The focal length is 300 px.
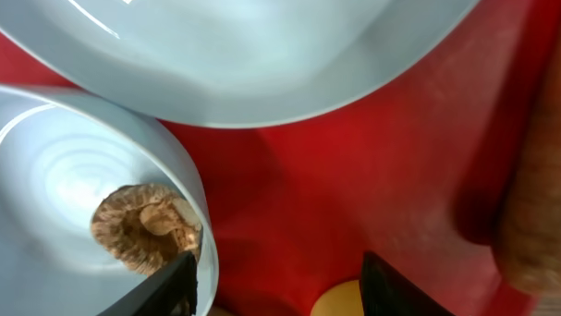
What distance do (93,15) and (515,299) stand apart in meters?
0.261

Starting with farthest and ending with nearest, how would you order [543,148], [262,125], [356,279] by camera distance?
[356,279] > [543,148] > [262,125]

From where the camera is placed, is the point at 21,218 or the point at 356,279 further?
the point at 356,279

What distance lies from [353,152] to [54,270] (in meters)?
0.156

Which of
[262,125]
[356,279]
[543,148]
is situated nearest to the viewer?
[262,125]

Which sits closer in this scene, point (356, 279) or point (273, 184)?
point (273, 184)

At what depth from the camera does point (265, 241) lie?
15.6 cm

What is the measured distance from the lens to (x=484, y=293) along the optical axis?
0.621ft

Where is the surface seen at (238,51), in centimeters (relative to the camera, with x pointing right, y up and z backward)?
(-1.6, 4.0, -11.3)

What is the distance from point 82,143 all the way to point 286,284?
0.410 feet

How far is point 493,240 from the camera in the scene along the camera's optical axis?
15.8 cm

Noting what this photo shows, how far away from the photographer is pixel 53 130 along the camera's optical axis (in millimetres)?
122

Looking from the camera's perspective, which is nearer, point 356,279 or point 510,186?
point 510,186

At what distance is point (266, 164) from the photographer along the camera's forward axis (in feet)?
0.449

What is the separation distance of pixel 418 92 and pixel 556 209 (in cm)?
7.9

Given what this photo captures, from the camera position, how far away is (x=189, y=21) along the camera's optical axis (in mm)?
108

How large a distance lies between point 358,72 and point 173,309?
0.095m

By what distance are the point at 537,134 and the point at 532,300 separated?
0.369 ft

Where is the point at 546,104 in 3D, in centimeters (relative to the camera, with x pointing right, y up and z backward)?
(11.0, 2.2, -12.3)

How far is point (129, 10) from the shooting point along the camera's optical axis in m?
0.104

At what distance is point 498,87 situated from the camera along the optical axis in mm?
131

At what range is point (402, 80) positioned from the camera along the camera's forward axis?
126mm

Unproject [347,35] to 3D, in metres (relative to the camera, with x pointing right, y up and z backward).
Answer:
(0.025, 0.046, -0.113)
